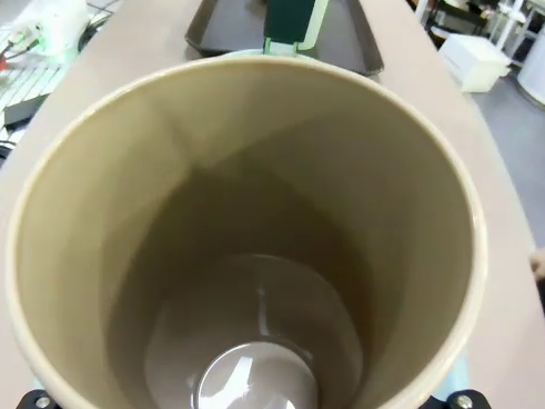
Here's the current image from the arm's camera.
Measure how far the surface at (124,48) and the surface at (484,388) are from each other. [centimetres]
60.7 cm or so.
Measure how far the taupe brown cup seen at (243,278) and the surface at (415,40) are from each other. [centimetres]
67.1 cm or so.
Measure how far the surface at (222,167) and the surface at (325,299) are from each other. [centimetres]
7.0 cm or so.
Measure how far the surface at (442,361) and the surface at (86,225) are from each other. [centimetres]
9.7 cm or so.
